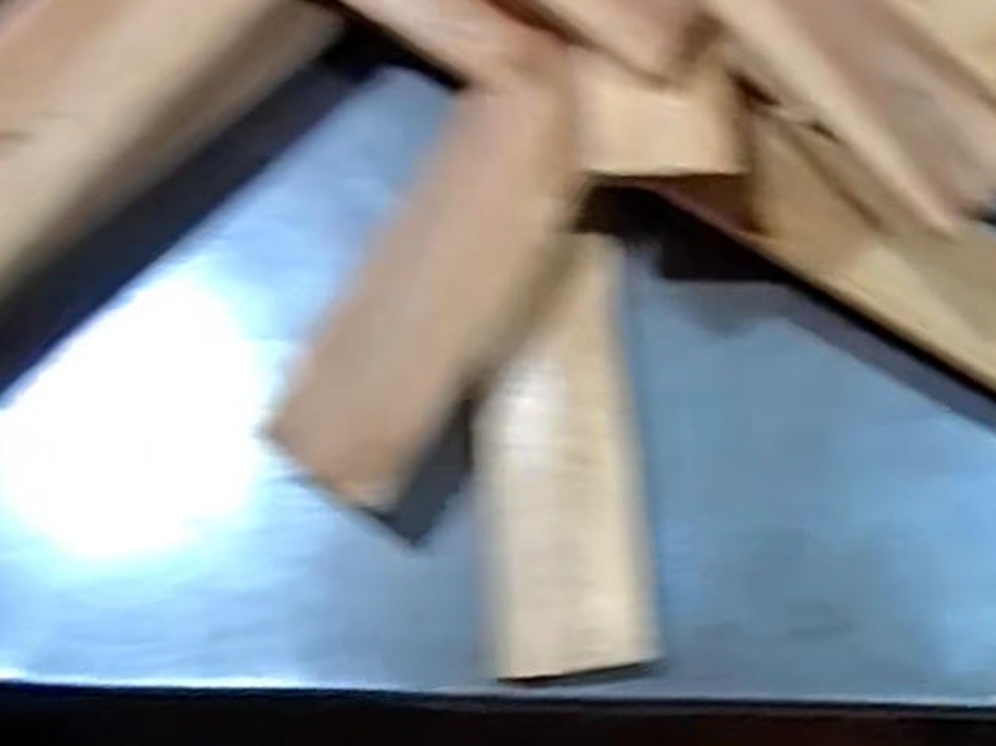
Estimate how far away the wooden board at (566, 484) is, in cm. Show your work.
Edge pixels: (577, 234), (619, 670)
Physical size ≈ 18.7 cm
Size in pixels = √((619 − 577)² + (670 − 234)²) = 438 px
Focal length ≈ 1120 px
Depth = focal length × physical size ÷ size in pixels = 1120 × 18.7 ÷ 438 = 47.8 cm
